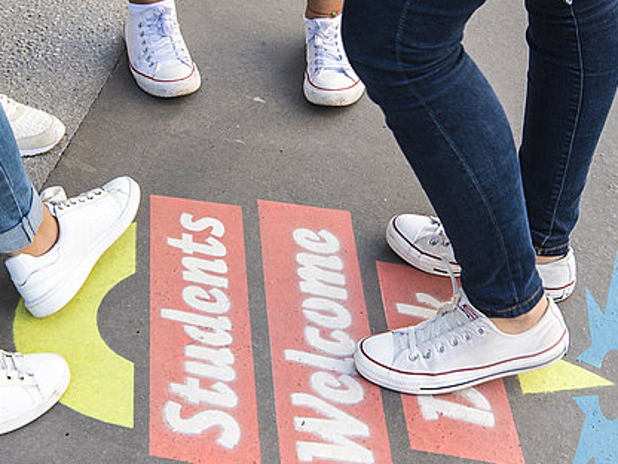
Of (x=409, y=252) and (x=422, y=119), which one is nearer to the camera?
(x=422, y=119)

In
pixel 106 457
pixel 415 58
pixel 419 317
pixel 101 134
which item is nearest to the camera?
pixel 415 58

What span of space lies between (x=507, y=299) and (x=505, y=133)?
332mm

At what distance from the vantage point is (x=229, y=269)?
200cm

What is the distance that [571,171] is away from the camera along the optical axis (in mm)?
1753

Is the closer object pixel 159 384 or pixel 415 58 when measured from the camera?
pixel 415 58

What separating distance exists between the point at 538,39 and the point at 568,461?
78 cm

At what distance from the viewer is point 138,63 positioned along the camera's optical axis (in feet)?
8.01

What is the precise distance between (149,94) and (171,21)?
208mm

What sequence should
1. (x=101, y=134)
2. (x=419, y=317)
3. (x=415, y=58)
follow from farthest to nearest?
(x=101, y=134)
(x=419, y=317)
(x=415, y=58)

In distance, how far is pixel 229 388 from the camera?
176cm

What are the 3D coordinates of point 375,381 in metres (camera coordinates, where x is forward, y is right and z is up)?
(1.79, 0.13, -0.30)

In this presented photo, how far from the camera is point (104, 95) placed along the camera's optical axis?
7.99 ft

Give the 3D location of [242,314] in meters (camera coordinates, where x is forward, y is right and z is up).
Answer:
(1.91, -0.14, -0.17)

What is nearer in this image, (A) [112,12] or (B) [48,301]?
(B) [48,301]

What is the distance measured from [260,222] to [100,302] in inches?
17.0

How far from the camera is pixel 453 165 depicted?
1.47 meters

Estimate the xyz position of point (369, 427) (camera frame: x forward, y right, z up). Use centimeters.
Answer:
(173, 12, -38)

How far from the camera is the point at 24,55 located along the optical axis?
8.24 ft

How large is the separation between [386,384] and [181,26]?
4.61ft

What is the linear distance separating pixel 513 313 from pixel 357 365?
33cm

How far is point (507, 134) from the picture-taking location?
1.49 meters

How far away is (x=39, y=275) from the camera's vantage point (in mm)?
1797
